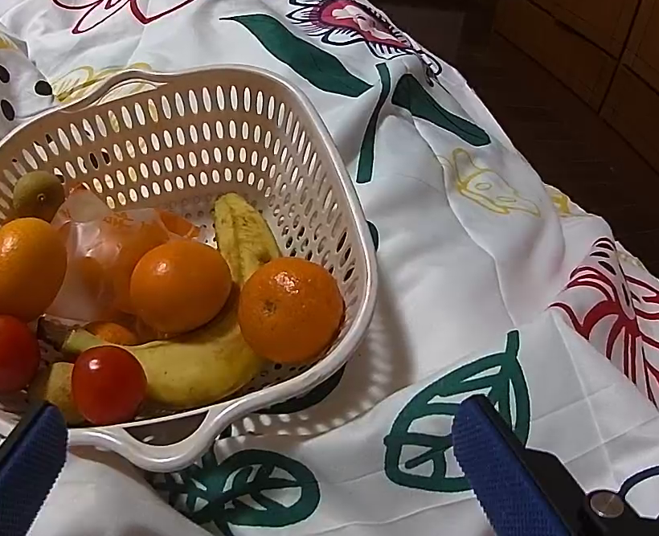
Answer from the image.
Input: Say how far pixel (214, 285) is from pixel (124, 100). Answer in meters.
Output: 0.111 meters
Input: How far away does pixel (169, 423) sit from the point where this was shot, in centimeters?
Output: 14.9 centimeters
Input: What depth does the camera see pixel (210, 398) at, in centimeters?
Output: 18.3 centimeters
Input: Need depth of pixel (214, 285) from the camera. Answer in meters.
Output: 0.192 meters
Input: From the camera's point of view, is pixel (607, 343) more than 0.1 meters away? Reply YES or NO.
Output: YES
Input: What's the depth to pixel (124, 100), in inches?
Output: 8.7 inches
